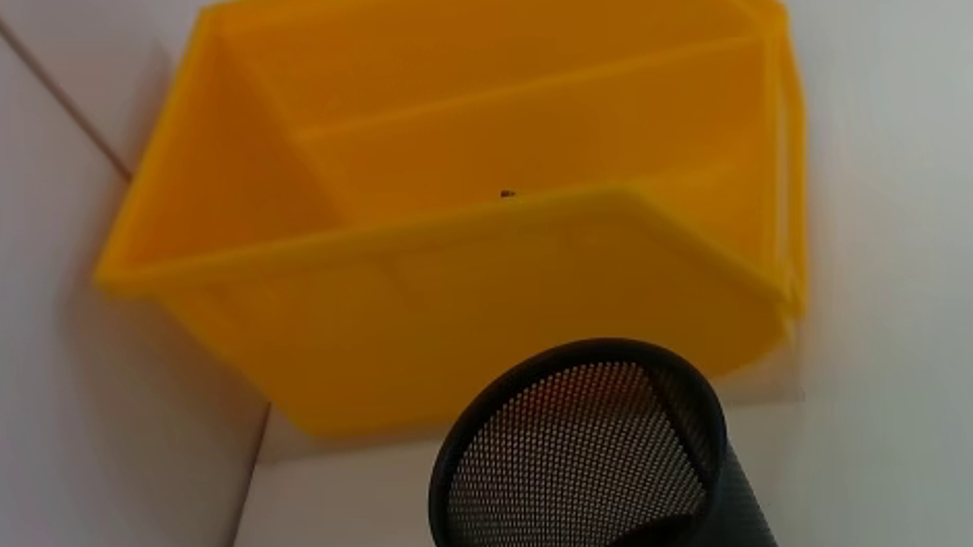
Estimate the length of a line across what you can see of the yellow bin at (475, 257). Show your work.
Physical size ≈ 25.0 cm
Opposite edges: (107, 238), (802, 113)
Size in the image = √((802 − 107)² + (238 − 113)²) = 706 px
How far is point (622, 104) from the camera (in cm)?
49.4
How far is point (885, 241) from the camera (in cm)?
47.2
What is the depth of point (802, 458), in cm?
43.0
